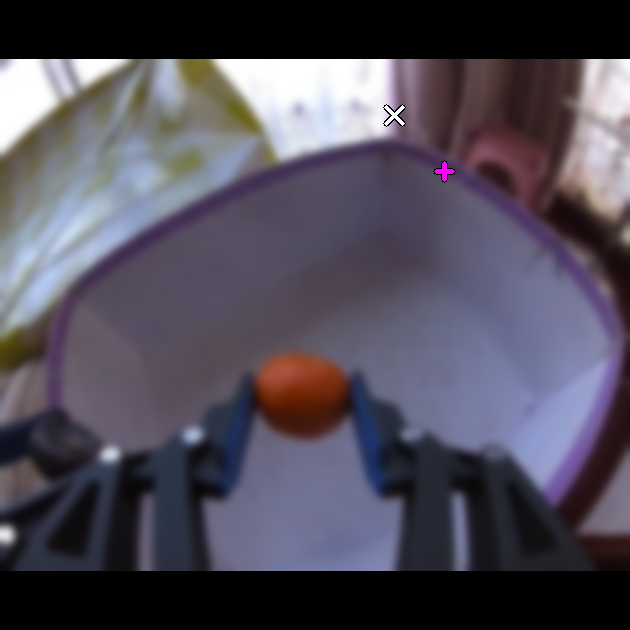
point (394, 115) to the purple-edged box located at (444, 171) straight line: 868 millimetres
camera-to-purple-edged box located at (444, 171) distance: 188 millimetres
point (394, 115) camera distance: 803 millimetres
